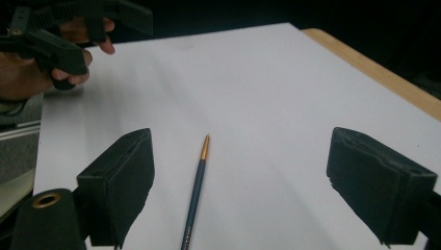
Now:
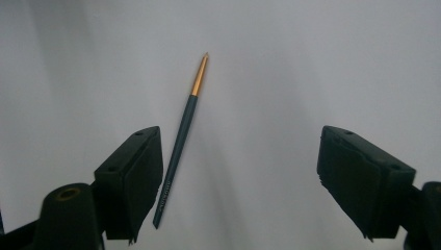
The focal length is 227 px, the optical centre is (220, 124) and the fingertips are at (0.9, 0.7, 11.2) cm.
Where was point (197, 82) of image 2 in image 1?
[204, 151]
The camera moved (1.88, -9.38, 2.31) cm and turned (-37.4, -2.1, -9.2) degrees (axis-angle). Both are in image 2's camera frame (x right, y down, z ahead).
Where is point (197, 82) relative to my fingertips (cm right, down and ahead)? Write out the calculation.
In image 1: (204, 151)
Lens distortion: small
Without the rotation = (204, 151) rotated by (37.4, 2.1, 9.2) degrees = (220, -12)
Disparity in y = -12 - 82 = -94 px
Pixels from centre = -12 - 124 = -136 px
Depth = (focal length · move down - pixels from centre · move ahead) / disparity = (227 · (-9.38) - (-136) · 2.31) / (-94) = (-2129.26 - (-314.16)) / (-94) = -1815.1 / (-94) = 19.3 cm
Right of the camera = (x - centre x) · depth / focal length = (197 - 220) · 19.3 / 227 = -2.0 cm
Down from the camera = (y - centre y) · depth / focal length = (82 - 124) · 19.3 / 227 = -3.6 cm
From the fingertips = (right, down, depth) - fingertips = (-2.0, -3.6, 19.3) - (0.9, 0.7, 11.2) = (-2.9, -4.3, 8.1) cm
Between the fingers? no
